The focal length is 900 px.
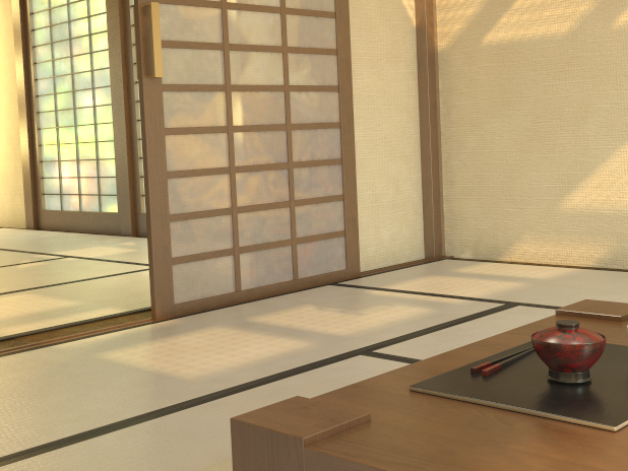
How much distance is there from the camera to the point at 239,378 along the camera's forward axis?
2.72m

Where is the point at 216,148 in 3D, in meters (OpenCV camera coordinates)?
(-0.42, -0.38, 3.89)

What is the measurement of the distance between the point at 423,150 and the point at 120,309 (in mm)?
2079

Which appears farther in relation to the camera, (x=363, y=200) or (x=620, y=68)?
(x=363, y=200)

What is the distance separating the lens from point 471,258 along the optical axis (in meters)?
5.16

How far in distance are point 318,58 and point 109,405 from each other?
2379 mm

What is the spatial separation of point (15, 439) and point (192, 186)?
5.76ft

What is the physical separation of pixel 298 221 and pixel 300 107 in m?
0.55

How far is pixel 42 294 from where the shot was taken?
4.39m

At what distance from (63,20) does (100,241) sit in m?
2.13

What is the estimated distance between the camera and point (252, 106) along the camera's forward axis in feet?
13.2

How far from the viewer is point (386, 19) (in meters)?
4.90

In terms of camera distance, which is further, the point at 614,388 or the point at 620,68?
the point at 620,68

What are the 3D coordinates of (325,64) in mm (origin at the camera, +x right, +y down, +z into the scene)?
(57, -837, 4394)

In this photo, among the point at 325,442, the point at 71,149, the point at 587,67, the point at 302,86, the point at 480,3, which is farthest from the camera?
the point at 71,149

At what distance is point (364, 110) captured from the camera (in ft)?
15.7

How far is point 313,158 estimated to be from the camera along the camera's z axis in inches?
171

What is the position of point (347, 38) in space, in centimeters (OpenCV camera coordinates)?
(16, -99, 449)

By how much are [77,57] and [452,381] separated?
6.78 meters

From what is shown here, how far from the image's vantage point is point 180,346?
3.16 meters

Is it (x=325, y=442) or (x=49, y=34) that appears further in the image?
(x=49, y=34)

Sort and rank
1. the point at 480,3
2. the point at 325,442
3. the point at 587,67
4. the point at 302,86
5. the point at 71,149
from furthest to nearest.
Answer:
the point at 71,149
the point at 480,3
the point at 587,67
the point at 302,86
the point at 325,442

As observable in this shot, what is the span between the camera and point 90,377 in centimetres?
278
